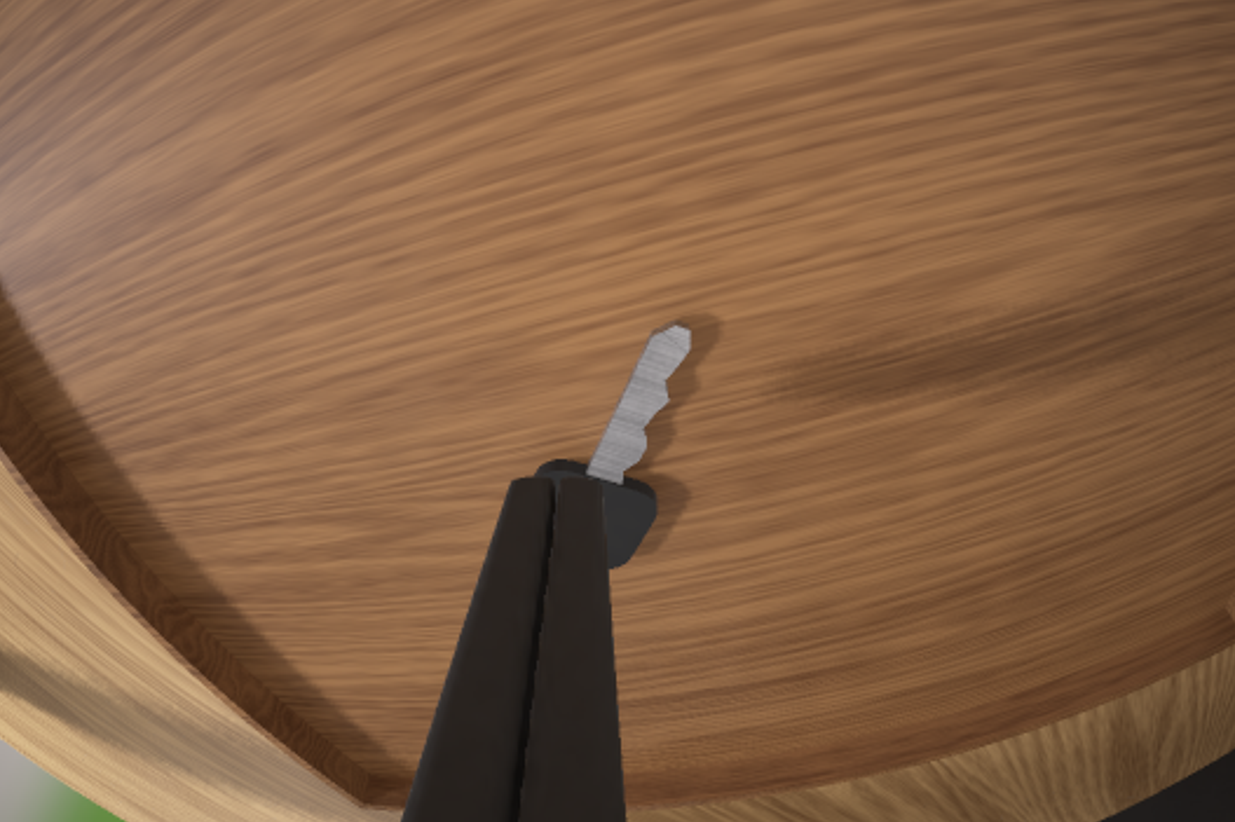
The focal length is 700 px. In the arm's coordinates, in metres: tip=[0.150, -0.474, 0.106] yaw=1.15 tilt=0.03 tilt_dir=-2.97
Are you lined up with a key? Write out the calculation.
Key: pixel (629, 443)
Where the gripper would land: (569, 410)
Offset right in the image ≈ 0.010 m
Offset up in the image ≈ -0.004 m
Image right, in the arm's axes = (cos(yaw), sin(yaw)) = (cos(1.15), sin(1.15)) = (0.408, 0.913)
Image up, in the arm's axes = (-sin(yaw), cos(yaw)) = (-0.913, 0.408)
Move = offset right × image right + offset up × image up = 0.010 × (0.408, 0.913) + (-0.004) × (-0.913, 0.408) = (0.008, 0.007) m
New position = tip + move = (0.150, -0.474) + (0.008, 0.007) = (0.158, -0.467) m
Distance to move = √(0.008² + 0.007²) = 0.011 m
Lined up (within 0.02 m)? 0.011 < 0.02, so yes
